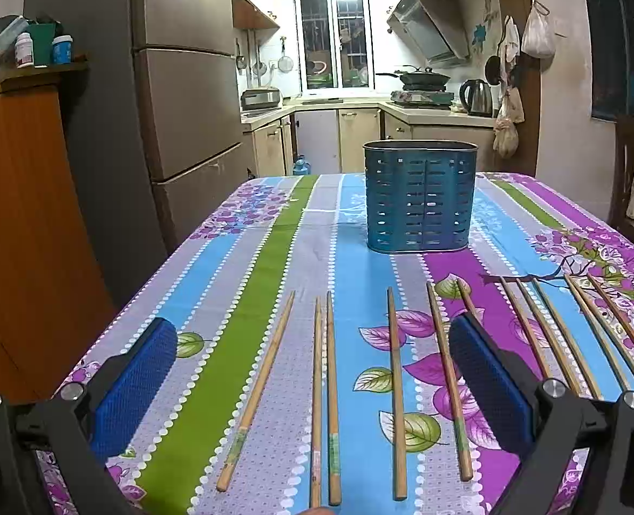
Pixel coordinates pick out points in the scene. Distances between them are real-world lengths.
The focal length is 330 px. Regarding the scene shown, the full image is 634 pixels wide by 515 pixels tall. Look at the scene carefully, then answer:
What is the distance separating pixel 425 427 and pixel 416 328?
115 millimetres

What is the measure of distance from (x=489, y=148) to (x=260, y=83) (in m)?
2.537

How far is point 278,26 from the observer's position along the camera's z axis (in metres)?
2.756

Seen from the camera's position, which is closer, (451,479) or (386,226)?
(451,479)

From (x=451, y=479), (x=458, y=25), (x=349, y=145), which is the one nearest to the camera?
(x=451, y=479)

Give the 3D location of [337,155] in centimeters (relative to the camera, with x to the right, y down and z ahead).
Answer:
(19.8, -97.5, 305.6)

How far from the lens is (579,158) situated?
1.229 m

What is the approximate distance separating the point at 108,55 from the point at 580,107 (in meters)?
1.921

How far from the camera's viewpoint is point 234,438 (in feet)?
0.701

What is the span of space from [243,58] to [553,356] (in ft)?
11.265

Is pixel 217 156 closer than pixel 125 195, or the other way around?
pixel 125 195

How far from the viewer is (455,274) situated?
1.262ft

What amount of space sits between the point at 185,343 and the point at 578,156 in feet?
5.935

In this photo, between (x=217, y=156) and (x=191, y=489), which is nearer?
(x=191, y=489)

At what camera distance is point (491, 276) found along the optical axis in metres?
0.369

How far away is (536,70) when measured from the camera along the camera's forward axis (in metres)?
1.074

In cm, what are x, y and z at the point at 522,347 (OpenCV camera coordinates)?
(19.2, 8.9, 26.1)

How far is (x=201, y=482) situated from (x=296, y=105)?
313.9cm

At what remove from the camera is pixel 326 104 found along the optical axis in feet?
9.382

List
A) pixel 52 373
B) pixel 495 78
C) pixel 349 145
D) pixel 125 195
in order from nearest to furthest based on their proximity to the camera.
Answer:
1. pixel 52 373
2. pixel 125 195
3. pixel 495 78
4. pixel 349 145

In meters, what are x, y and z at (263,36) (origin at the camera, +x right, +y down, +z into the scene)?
(-0.558, -2.290, 2.864)

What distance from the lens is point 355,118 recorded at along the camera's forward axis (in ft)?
9.362

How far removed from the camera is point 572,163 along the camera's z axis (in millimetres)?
1247
